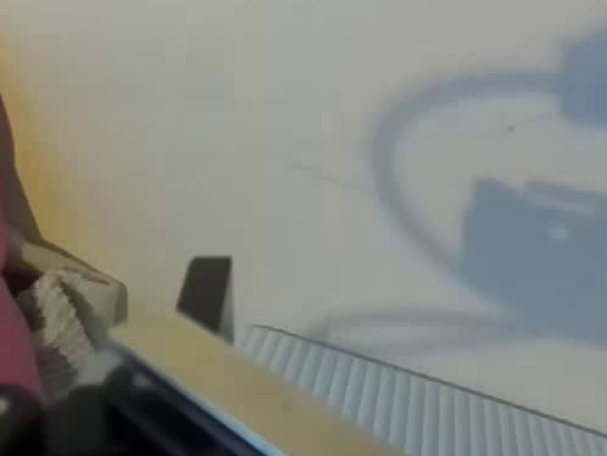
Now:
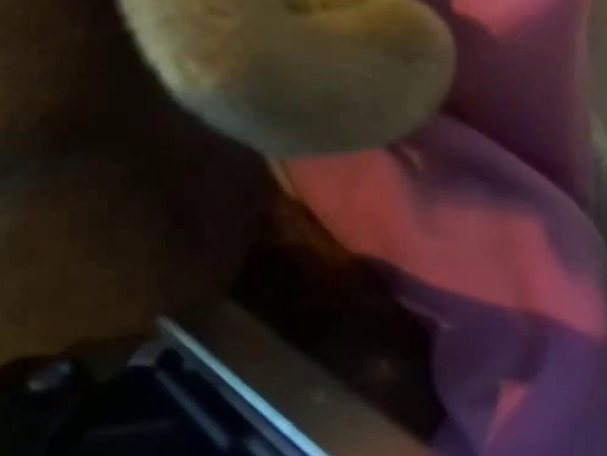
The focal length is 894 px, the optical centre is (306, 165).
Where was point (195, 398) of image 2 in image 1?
on the gripper
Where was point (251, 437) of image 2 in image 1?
on the gripper
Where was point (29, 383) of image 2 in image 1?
on the gripper
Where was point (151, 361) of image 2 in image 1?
on the gripper
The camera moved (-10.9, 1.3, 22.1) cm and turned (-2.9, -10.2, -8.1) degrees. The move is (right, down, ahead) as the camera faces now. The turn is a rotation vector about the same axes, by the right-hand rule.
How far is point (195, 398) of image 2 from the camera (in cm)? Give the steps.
Match in image 1: it moves with the camera, so can't triangulate
Depth ≈ 11.6 cm
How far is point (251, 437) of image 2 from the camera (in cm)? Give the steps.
Match in image 1: it moves with the camera, so can't triangulate
Depth ≈ 10.7 cm
